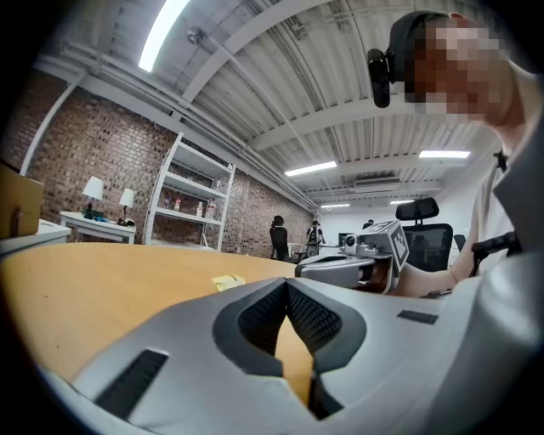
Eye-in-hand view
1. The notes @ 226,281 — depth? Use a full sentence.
The depth of the notes @ 226,281 is 0.9 ft.
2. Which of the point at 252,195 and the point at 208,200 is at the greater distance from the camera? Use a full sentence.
Given the point at 252,195 and the point at 208,200, the farther one from the lens is the point at 252,195.
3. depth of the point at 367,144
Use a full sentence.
In camera coordinates, the point at 367,144 has a depth of 7.7 ft.
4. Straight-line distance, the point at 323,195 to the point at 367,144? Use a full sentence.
Going straight from the point at 323,195 to the point at 367,144 covers 8.6 ft.
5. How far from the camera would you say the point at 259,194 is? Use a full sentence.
From the lens, the point at 259,194 is about 10.9 ft away.
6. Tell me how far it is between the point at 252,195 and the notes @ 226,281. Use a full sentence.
The distance from the point at 252,195 to the notes @ 226,281 is 9.8 ft.
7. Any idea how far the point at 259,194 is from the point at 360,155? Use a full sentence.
Taking depth into account, the point at 259,194 and the point at 360,155 are 9.0 ft apart.
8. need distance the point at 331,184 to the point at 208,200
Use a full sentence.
distance from the point at 331,184 to the point at 208,200 is roughly 12.9 ft
